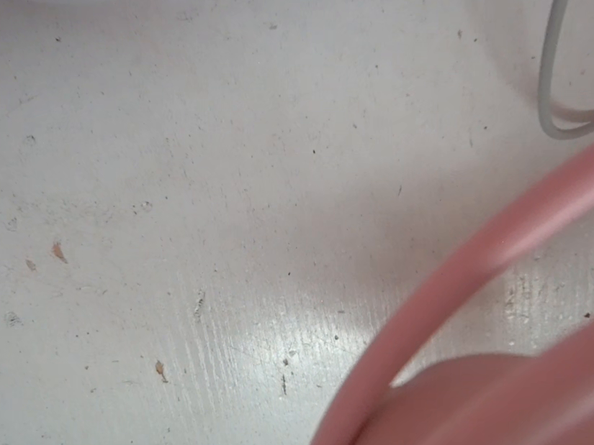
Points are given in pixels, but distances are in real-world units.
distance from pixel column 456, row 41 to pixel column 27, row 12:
0.15 m
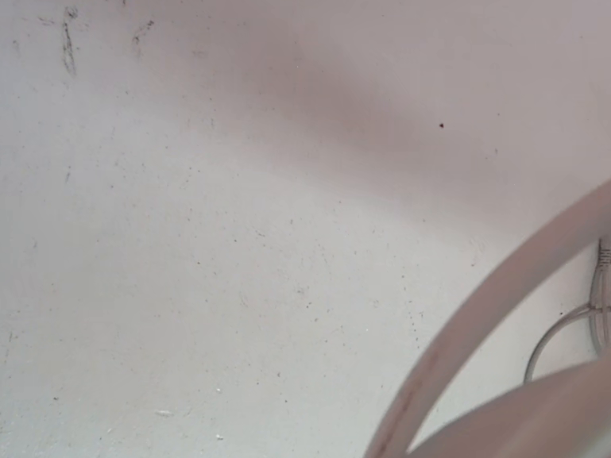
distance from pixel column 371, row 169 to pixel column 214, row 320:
0.11 m
